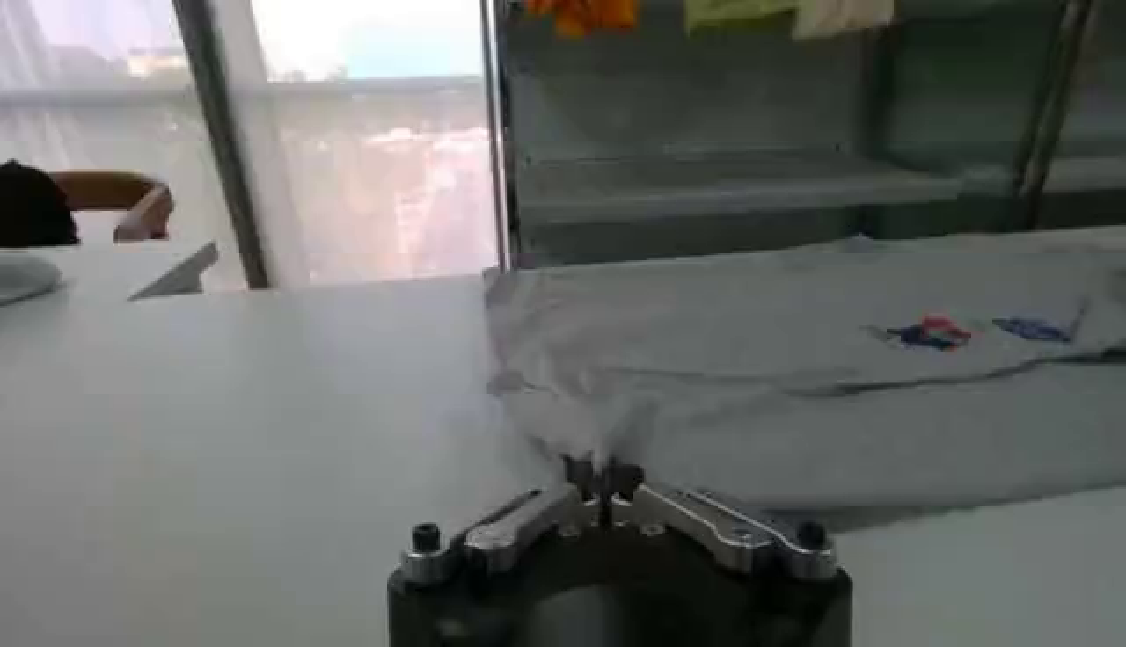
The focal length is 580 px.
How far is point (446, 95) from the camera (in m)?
1.49
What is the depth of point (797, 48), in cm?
136.2
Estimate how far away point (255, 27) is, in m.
1.40
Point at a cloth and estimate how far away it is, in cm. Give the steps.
Location: (716, 354)
Edge pixels: (494, 379), (1045, 370)
Size in the image = √((1045 - 494)² + (379 - 370)²) = 551 px
Real size ≈ 33.5 cm
Distance from the camera = focal length · real size / size in the image = 580 · 33.5 / 551 = 35.3 cm
